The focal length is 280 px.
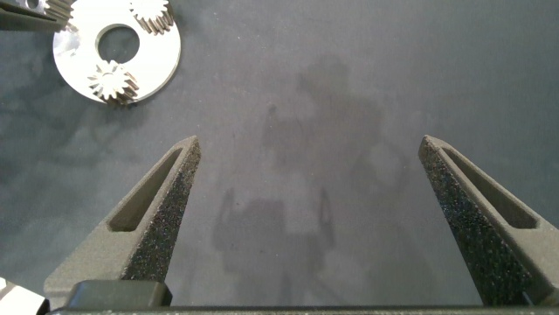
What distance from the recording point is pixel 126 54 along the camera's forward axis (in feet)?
1.07

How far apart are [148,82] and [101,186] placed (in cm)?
12.6

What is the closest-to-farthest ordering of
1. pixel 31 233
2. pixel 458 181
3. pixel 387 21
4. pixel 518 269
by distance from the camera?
1. pixel 518 269
2. pixel 458 181
3. pixel 31 233
4. pixel 387 21

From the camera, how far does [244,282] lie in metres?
0.31

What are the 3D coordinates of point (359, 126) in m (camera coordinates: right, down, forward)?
(0.090, -0.037, 0.338)

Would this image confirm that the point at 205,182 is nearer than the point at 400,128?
Yes

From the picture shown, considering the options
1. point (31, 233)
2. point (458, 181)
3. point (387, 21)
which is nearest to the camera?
point (458, 181)

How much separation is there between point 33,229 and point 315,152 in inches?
12.36

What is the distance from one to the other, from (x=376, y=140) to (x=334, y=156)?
0.180 ft

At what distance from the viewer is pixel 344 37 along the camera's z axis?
35.1 centimetres

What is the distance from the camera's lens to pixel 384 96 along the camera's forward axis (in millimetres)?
345

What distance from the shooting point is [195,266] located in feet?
1.00

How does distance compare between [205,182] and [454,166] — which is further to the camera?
[205,182]

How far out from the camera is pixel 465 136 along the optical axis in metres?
0.35

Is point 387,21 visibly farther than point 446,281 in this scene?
Yes

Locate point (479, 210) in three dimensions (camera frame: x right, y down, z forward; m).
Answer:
(0.058, 0.015, 0.083)

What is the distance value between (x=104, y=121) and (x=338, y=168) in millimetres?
271

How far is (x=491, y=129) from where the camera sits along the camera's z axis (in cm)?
35.1

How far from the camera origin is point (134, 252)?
7.0 cm

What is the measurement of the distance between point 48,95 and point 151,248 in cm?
34.0

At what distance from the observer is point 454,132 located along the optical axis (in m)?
0.35

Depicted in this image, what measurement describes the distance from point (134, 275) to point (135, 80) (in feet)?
0.99

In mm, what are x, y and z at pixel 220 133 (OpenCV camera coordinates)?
(-72, -28, 325)
